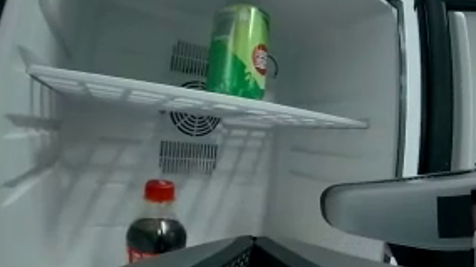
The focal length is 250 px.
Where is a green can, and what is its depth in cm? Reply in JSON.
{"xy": [240, 51], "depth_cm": 24.8}
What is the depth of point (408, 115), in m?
0.277
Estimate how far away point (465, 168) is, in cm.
21.9
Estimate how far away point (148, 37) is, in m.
0.326
